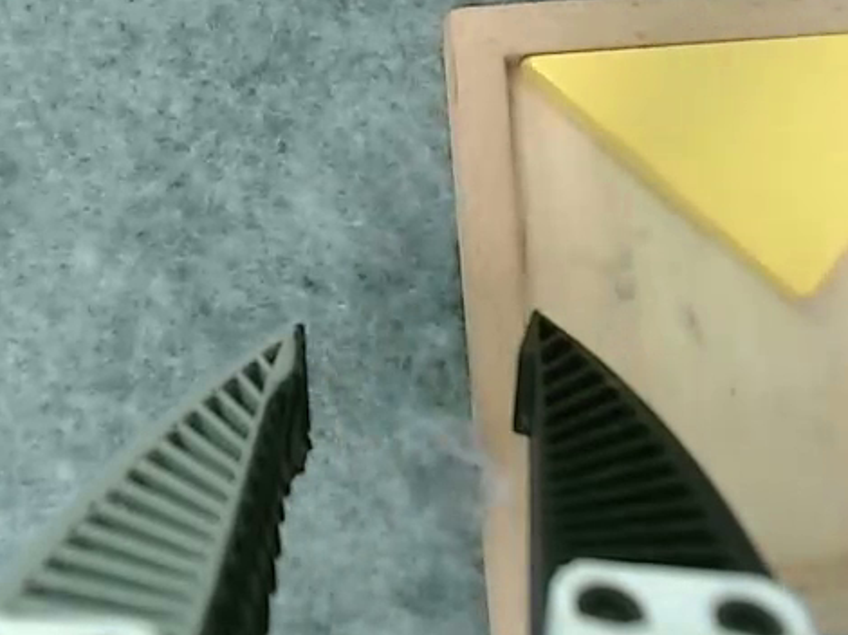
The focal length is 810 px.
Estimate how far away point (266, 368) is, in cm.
11.4
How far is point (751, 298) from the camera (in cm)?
15.8
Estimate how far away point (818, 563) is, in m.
0.155
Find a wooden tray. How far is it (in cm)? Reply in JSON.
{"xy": [776, 386], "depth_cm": 15.8}
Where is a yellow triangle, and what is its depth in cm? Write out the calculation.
Pixel: (780, 139)
Edges: (746, 42), (762, 267)
Size in the image = √((762 - 746)² + (267 - 42)²) = 226 px
Actual size ≈ 4.2 cm
Distance = focal length × actual size / size in the image = 810 × 4.2 / 226 = 15.1 cm
